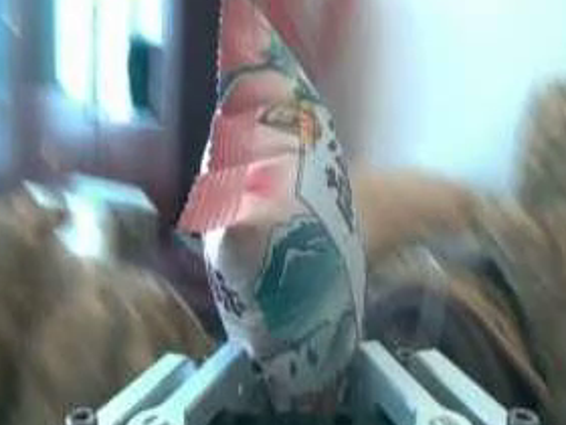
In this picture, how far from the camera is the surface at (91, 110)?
Around 263.6 cm

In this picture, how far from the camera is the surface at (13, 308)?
Around 110.5 cm

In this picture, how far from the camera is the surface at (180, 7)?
Around 234.0 cm

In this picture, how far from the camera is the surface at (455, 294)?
Around 128.1 cm

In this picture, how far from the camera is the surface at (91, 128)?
Around 263.8 cm

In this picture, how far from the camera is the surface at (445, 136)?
Around 220.3 cm

